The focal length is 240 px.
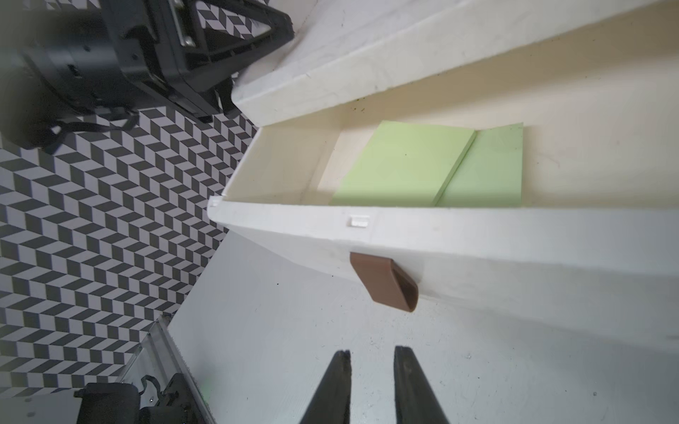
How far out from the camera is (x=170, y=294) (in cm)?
58.7

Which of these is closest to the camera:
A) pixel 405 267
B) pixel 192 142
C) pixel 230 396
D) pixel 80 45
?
pixel 405 267

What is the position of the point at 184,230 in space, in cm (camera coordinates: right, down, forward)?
(-40.6, 2.5, 58.2)

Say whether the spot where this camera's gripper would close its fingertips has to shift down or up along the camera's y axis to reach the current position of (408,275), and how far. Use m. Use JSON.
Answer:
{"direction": "up", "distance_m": 0.029}

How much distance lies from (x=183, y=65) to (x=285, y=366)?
338 mm

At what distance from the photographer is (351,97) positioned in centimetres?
12.7

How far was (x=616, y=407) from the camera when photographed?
0.586 feet

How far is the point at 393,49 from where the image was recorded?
0.099 metres

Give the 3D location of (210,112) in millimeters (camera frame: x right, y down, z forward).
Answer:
(-115, -83, 196)

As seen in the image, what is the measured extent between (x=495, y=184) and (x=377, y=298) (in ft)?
0.278

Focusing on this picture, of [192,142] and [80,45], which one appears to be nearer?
[80,45]

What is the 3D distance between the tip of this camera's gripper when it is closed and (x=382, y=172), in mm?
111

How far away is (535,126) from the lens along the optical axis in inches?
5.64

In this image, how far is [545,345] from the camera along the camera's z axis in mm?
213

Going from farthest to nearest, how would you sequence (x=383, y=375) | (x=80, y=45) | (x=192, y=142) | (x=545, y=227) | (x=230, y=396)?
(x=192, y=142), (x=230, y=396), (x=383, y=375), (x=80, y=45), (x=545, y=227)

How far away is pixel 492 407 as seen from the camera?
8.31 inches

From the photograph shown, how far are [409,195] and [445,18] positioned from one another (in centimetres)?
8.2

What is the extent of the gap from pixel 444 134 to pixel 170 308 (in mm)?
720

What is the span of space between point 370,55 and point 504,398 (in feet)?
0.893

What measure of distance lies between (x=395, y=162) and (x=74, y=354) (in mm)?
729

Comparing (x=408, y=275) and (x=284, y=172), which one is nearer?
(x=408, y=275)

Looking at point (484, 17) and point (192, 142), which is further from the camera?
point (192, 142)

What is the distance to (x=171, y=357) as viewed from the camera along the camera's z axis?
0.471m

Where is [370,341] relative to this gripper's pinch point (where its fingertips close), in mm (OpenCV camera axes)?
(21, 87, 194)

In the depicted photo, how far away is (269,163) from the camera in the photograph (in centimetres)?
18.1

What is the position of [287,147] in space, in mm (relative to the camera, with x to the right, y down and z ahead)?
(-50, -55, 192)

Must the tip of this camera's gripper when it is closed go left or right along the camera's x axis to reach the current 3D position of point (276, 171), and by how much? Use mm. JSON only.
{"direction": "left", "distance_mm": 62}
